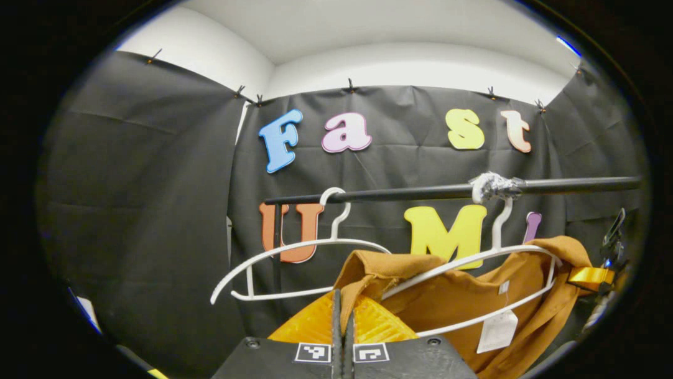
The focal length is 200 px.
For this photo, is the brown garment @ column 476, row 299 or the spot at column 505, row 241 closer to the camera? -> the brown garment @ column 476, row 299
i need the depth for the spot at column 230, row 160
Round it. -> roughly 88 centimeters
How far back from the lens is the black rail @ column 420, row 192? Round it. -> roughly 22 centimeters
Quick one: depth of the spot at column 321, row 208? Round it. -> roughly 79 centimeters
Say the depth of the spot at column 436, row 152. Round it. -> roughly 74 centimeters
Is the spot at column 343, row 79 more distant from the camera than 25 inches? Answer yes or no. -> yes
